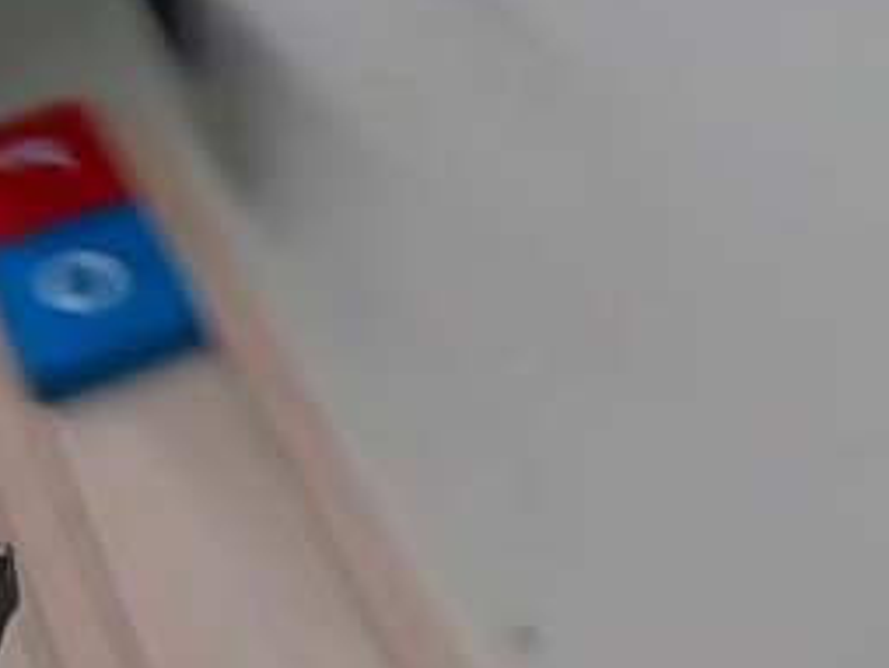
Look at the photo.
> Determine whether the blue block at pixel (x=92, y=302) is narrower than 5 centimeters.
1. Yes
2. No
1
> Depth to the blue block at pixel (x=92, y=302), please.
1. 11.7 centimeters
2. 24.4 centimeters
2
